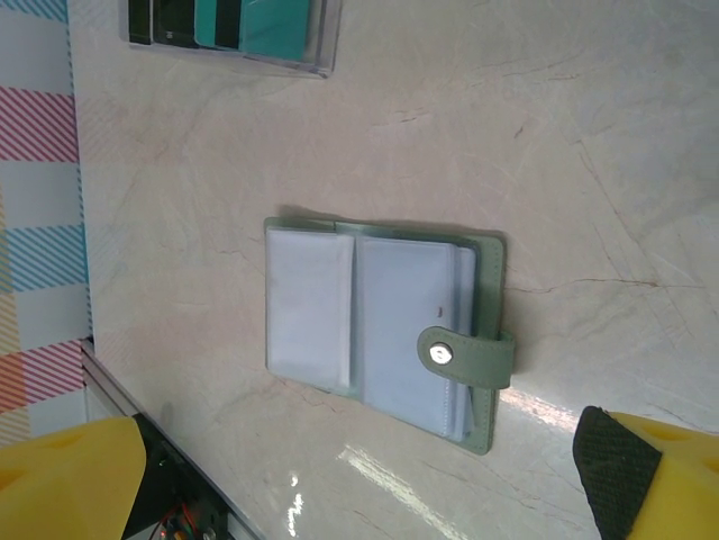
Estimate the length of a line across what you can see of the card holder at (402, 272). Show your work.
Actual span ~ 9.8 cm
Edge pixels: (377, 408), (395, 228)
Span in pixels = sqrt((395 - 377)**2 + (408 - 228)**2) = 181 px
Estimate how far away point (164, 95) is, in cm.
38.0
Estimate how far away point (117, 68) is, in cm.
44.0
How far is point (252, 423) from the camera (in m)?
0.355
